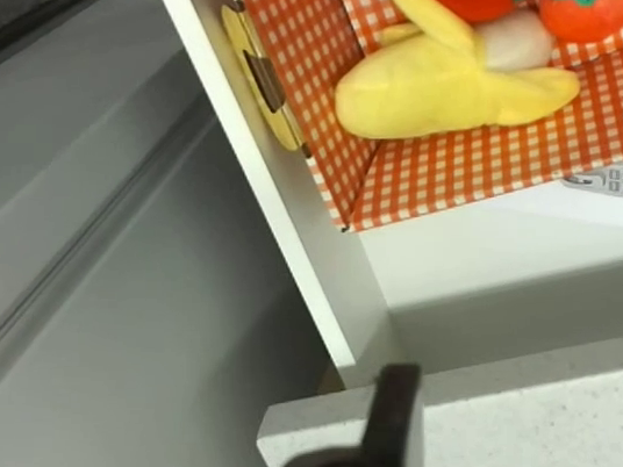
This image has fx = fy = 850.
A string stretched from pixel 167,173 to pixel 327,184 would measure 19 cm.
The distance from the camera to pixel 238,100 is 47 cm.
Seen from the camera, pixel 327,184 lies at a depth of 47 cm.
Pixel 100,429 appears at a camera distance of 50 cm.
